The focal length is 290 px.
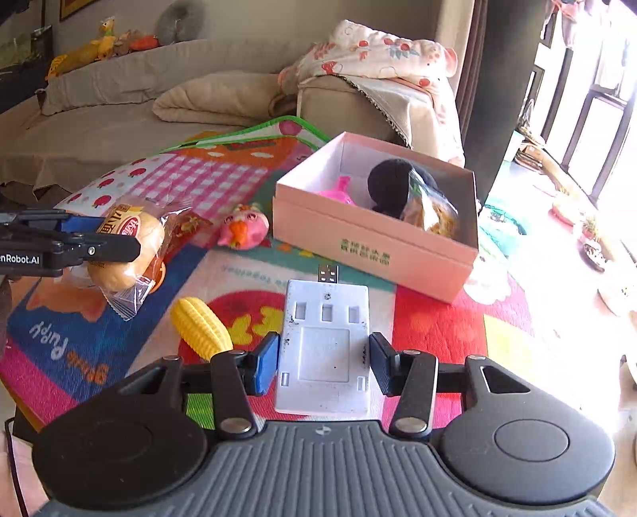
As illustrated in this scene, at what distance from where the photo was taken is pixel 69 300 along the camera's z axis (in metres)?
0.224

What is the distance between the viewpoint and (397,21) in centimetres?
90.3

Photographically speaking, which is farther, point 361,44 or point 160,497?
point 361,44

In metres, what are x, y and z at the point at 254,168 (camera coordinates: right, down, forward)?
(-0.107, -0.156, 0.443)

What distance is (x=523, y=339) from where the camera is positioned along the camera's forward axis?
0.262 m

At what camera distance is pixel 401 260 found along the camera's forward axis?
0.269 meters

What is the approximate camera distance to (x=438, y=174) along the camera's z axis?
0.389 m

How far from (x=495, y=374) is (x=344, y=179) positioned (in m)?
0.379

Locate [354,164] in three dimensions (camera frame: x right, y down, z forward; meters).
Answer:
(0.049, -0.157, 0.433)

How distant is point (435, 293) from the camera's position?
277 millimetres

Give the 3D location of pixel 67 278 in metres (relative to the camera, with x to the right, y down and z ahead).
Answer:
(-0.288, 0.012, 0.242)

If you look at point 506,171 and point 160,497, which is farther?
point 506,171

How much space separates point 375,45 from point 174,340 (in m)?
0.619

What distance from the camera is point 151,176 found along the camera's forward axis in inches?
15.75

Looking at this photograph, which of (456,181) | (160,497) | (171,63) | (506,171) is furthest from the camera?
(506,171)

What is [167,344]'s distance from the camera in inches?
8.47

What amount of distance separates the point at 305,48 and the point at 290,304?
115.4cm

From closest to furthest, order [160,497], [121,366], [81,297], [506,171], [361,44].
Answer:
[160,497] → [121,366] → [81,297] → [361,44] → [506,171]

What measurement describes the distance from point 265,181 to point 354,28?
42.6 centimetres

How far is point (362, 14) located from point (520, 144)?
251.3 centimetres

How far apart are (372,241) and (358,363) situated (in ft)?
0.533

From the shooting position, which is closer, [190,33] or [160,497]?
[160,497]

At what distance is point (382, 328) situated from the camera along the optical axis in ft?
0.823
